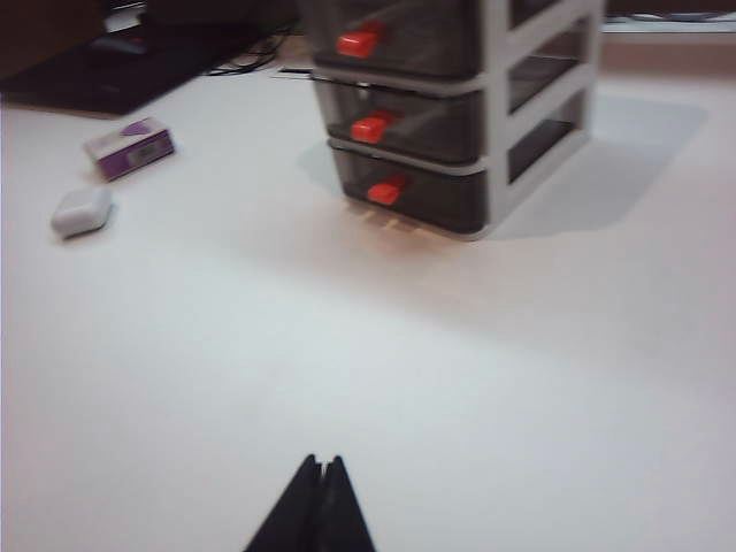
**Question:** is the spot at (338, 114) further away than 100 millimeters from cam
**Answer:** yes

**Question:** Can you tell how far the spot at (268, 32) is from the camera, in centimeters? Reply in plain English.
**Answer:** Along the camera's viewing axis, the spot at (268, 32) is 81.4 centimeters out.

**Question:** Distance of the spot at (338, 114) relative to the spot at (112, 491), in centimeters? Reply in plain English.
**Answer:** Measured in 3D, the distance from the spot at (112, 491) to the spot at (338, 114) is 24.4 centimeters.

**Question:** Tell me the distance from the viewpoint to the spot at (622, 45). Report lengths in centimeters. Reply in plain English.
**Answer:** The distance from the camera to the spot at (622, 45) is 54.6 centimeters.

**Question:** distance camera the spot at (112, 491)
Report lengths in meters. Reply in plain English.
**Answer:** Looking through the camera, the spot at (112, 491) is about 0.246 meters away.

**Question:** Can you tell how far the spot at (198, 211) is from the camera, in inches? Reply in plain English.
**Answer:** The camera is separated from the spot at (198, 211) by 17.4 inches.

